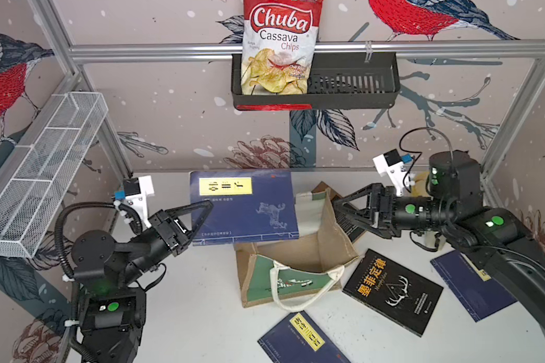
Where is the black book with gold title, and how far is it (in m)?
(405, 296), 0.935 m
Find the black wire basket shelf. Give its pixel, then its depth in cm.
(338, 80), 108.7 cm
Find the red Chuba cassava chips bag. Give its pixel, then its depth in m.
(278, 48), 0.863 m
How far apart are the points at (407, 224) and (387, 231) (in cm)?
3.7
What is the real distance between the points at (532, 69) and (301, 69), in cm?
62.4
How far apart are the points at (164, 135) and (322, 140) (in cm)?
49.6
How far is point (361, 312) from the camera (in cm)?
92.6
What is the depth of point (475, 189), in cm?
55.3
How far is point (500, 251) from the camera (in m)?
0.497
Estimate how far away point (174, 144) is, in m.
1.207
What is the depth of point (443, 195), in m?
0.570
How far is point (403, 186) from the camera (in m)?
0.632
